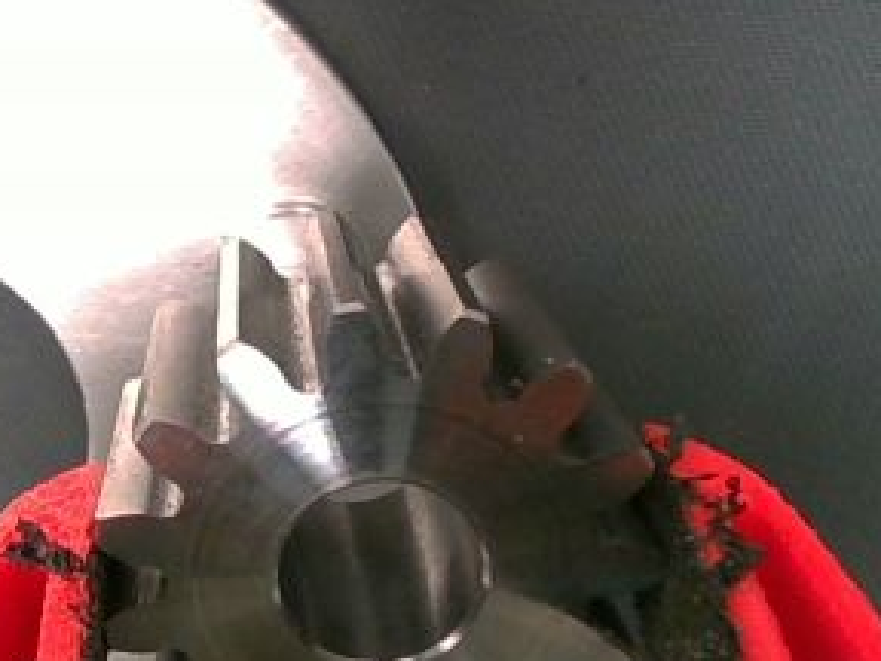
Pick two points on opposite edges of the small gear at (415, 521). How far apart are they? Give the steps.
Actual size: about 4.1 cm
Opposite edges: (115, 451), (653, 578)
Apparent size = sqrt((653 - 115)^2 + (578 - 451)^2) = 553 px
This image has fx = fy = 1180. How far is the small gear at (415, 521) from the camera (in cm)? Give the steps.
Distance = focal length * actual size / apparent size = 1180 * 4.1 / 553 = 8.7 cm
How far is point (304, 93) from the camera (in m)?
0.13
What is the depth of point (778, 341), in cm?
14.6
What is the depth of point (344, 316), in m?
0.08
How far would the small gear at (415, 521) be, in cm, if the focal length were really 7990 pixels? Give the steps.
Distance = focal length * actual size / apparent size = 7990 * 4.1 / 553 = 59.2 cm
